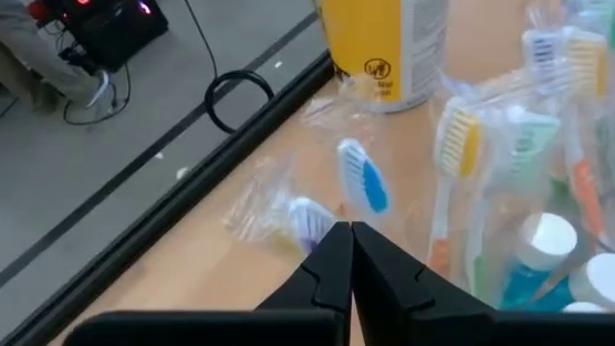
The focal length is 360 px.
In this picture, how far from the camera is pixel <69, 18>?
Around 1.82 m

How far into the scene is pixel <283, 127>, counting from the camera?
Around 0.37 m

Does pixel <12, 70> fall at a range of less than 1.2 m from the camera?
No

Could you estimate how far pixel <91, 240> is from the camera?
Around 1.41 m

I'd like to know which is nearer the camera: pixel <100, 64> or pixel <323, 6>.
Pixel <323, 6>

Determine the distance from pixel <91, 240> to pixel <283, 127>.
Around 1.36 m

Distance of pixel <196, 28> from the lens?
Around 2.14 m

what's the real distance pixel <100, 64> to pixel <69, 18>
Around 0.29 m

